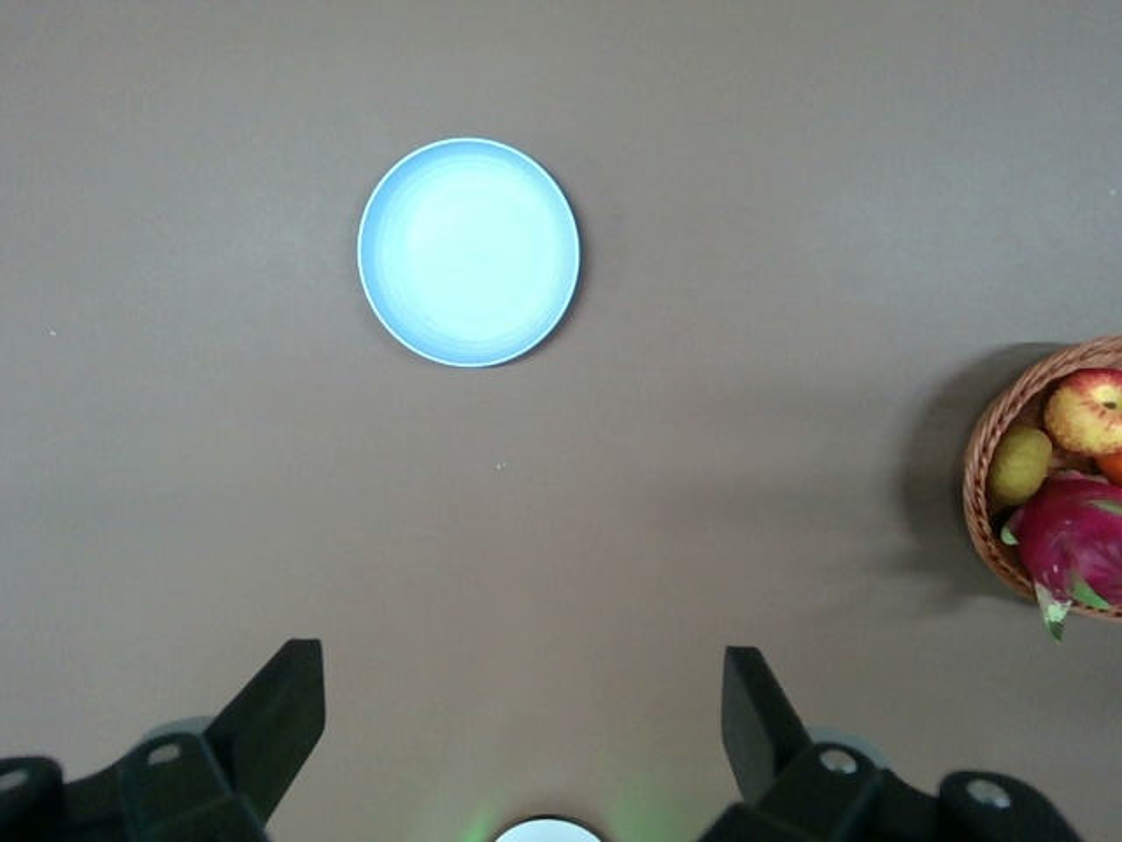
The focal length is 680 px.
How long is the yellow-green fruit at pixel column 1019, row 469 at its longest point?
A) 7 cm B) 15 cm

A

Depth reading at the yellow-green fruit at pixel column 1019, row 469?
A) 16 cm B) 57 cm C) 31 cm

B

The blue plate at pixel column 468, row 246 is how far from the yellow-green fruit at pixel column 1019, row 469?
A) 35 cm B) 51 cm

B

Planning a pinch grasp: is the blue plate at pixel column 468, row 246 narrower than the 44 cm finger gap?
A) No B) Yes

B

